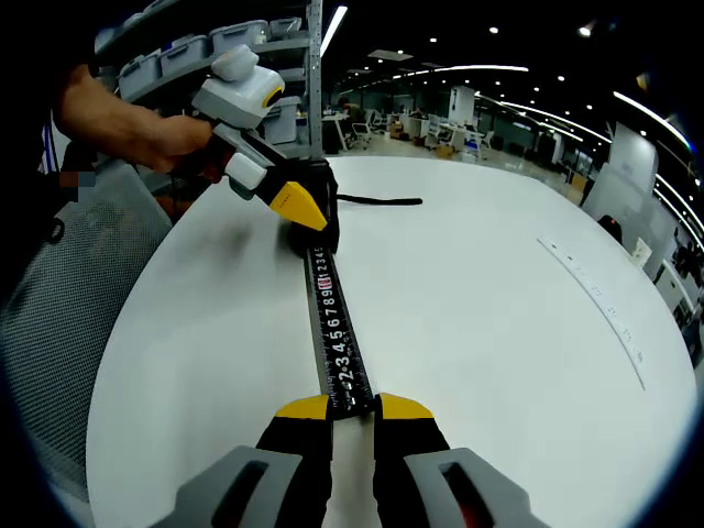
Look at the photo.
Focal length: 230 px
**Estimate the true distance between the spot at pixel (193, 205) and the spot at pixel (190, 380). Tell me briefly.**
Around 391 millimetres, point to point.

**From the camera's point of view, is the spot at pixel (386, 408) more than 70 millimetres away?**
yes

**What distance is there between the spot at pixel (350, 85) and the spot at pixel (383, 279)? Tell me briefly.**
Looks like 6128 millimetres.

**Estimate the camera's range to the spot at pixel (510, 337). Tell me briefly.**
160 millimetres from the camera.

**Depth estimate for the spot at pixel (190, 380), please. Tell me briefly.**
About 126 millimetres from the camera.

